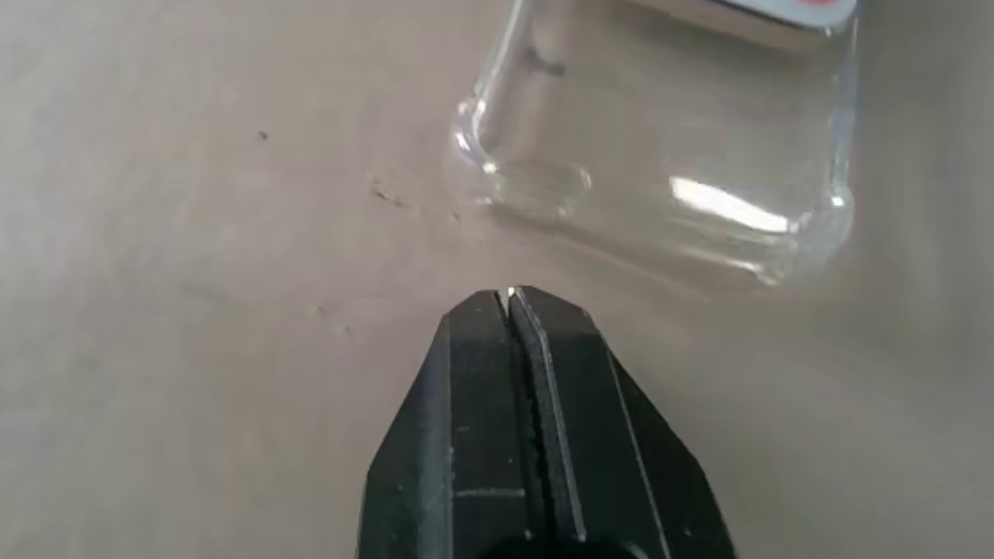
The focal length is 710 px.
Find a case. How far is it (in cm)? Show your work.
Location: (664, 143)
Edges: (481, 71), (845, 174)
Size in the image = sqrt((845 - 481)**2 + (174 - 71)**2) = 378 px
Real size ~ 6.2 cm
Depth = focal length * real size / size in the image = 710 * 6.2 / 378 = 11.6 cm
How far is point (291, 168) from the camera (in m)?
0.11
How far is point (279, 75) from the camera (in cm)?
11.4
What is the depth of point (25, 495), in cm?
9.4
